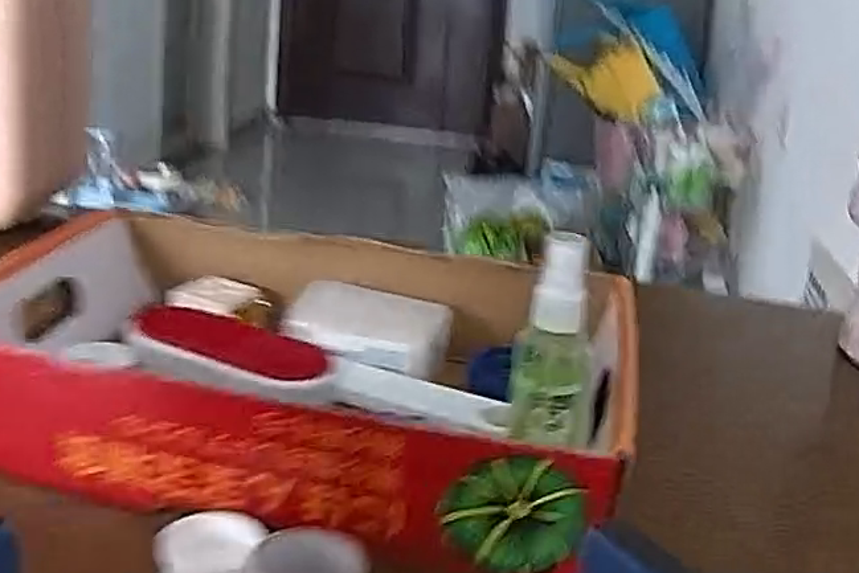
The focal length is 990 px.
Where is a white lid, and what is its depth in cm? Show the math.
Location: (207, 555)
Edges: (152, 557), (254, 557)
Apparent span = 254 - 152 = 102 px
Actual span: about 4.0 cm
Depth = focal length * actual span / apparent span = 990 * 4.0 / 102 = 38.8 cm
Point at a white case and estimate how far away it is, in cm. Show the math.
Location: (367, 326)
Edges: (286, 310), (447, 346)
Apparent span = sqrt((447 - 286)^2 + (346 - 310)^2) = 165 px
Actual span: about 9.3 cm
Depth = focal length * actual span / apparent span = 990 * 9.3 / 165 = 55.8 cm
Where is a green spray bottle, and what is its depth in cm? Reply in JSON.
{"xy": [552, 350], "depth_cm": 41.6}
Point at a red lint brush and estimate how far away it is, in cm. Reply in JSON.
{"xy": [228, 346], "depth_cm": 53.0}
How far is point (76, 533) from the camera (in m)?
0.406
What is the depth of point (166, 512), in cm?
42.5
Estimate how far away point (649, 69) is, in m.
2.547
